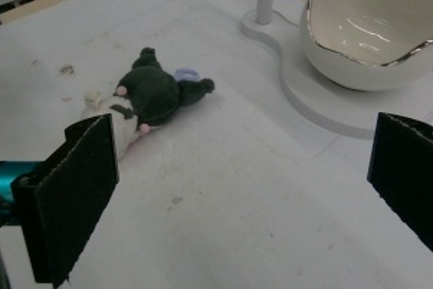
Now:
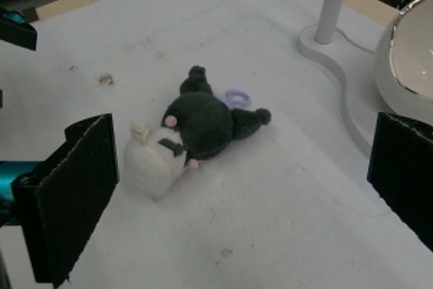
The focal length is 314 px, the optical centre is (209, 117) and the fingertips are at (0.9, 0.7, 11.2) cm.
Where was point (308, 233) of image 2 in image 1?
[249, 178]
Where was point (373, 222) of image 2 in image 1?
[304, 164]
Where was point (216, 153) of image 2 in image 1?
[166, 118]
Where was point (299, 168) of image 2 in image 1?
[242, 128]
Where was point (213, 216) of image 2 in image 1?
[165, 172]
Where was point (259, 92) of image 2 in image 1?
[207, 69]
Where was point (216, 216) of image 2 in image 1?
[168, 172]
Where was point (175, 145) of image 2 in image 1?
[125, 109]
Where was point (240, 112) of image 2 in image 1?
[187, 83]
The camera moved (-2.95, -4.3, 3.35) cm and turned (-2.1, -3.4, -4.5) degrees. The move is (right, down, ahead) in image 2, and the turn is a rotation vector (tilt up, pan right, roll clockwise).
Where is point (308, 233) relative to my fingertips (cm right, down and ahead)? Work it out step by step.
Same point in image 1: (249, 178)
Lens distortion: small
With the camera's turn undone = (249, 178) rotated by (2.1, 3.4, 4.5) degrees = (263, 170)
Parallax in y = 170 - 233 = -63 px
Pixels from centre = 170 - 117 = 53 px
Depth = (focal length × move down - pixels from centre × move ahead) / parallax = (314 × (-4.3) - 53 × 3.35) / (-63) = (-1350.2 - 177.55) / (-63) = -1527.75 / (-63) = 24.2 cm
Right of the camera = (x - centre x) × depth / focal length = (308 - 209) × 24.2 / 314 = 7.6 cm
Down from the camera = (y - centre y) × depth / focal length = (233 - 117) × 24.2 / 314 = 8.9 cm
Offset = (right, down, depth) - fingertips = (7.6, 8.9, 24.2) - (0.9, 0.7, 11.2) = (6.7, 8.2, 13.0) cm
Between the fingers? no
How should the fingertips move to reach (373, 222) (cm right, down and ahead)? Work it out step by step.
Same point in image 1: (304, 164)
Lens distortion: small
With the camera's turn undone = (304, 164) rotated by (2.1, 3.4, 4.5) degrees = (321, 161)
Parallax in y = 161 - 222 = -61 px
Pixels from centre = 161 - 117 = 44 px
Depth = (focal length × move down - pixels from centre × move ahead) / parallax = (314 × (-4.3) - 44 × 3.35) / (-61) = (-1350.2 - 147.4) / (-61) = -1497.6 / (-61) = 24.6 cm
Right of the camera = (x - centre x) × depth / focal length = (373 - 209) × 24.6 / 314 = 12.8 cm
Down from the camera = (y - centre y) × depth / focal length = (222 - 117) × 24.6 / 314 = 8.2 cm
Offset = (right, down, depth) - fingertips = (12.8, 8.2, 24.6) - (0.9, 0.7, 11.2) = (11.9, 7.5, 13.4) cm
Between the fingers? no
